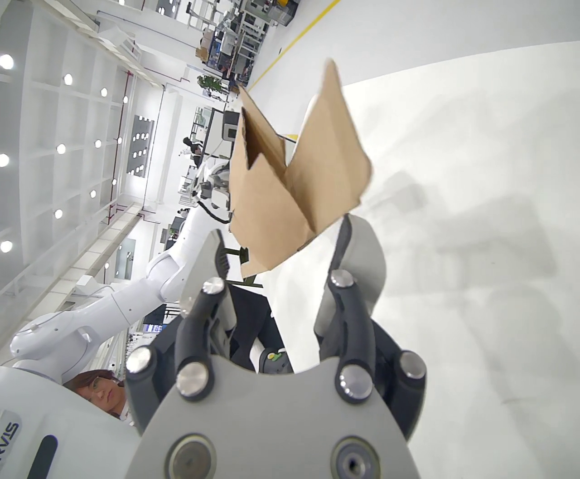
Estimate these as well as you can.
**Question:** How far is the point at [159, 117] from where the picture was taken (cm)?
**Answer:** 639.5cm

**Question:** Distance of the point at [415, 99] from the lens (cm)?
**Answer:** 29.4cm

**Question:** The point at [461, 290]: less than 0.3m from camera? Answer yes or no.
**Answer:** Yes

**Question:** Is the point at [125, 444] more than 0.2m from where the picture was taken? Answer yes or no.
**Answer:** Yes

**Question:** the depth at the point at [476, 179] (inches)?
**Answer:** 8.3in

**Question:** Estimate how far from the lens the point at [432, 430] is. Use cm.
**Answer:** 20.2cm

